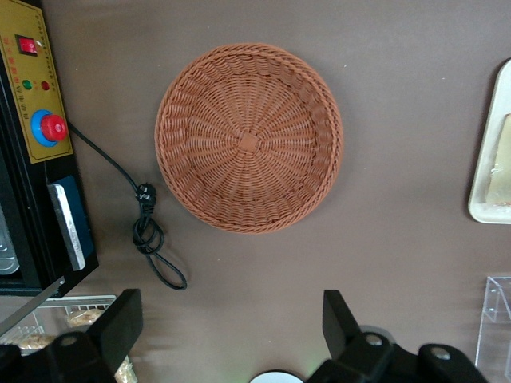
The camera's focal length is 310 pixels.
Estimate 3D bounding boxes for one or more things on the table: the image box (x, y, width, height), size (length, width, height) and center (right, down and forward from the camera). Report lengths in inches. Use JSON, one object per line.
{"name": "round wicker basket", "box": [155, 44, 188, 190], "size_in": [11.1, 11.1, 2.3], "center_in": [-0.4, -3.1, 19.8]}

